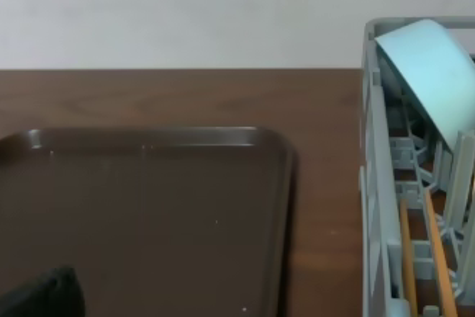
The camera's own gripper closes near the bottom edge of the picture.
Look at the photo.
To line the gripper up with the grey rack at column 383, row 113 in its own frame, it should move 5 centimetres to the right and 4 centimetres down.
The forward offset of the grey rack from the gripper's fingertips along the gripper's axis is 20 centimetres.
